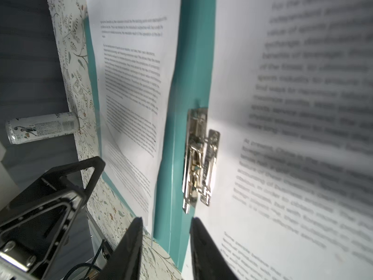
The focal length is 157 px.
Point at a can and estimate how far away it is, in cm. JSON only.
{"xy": [43, 127], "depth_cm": 38.7}
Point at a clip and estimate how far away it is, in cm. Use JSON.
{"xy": [198, 160], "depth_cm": 14.5}
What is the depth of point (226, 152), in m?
0.123
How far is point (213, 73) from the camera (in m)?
0.116
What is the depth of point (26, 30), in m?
0.436
